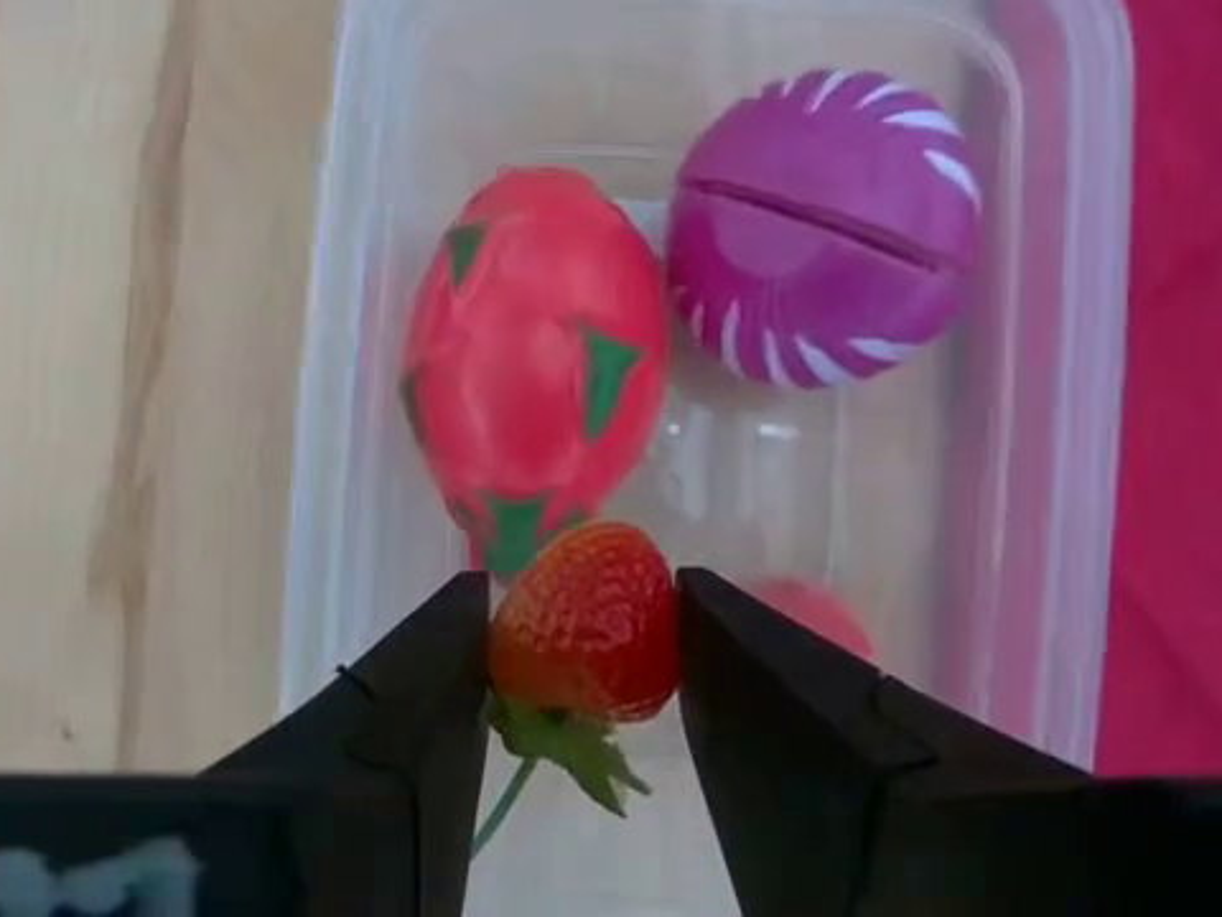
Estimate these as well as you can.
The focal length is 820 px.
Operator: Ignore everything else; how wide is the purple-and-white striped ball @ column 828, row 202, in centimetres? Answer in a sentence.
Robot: Edge to edge, the purple-and-white striped ball @ column 828, row 202 spans 5.0 cm.
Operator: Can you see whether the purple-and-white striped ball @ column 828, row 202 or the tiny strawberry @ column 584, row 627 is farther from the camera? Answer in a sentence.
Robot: Between the purple-and-white striped ball @ column 828, row 202 and the tiny strawberry @ column 584, row 627, the object deeper in the scene is the purple-and-white striped ball.
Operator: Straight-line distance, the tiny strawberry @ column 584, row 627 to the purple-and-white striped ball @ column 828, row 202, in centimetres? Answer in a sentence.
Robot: The distance from the tiny strawberry @ column 584, row 627 to the purple-and-white striped ball @ column 828, row 202 is 8.4 cm.
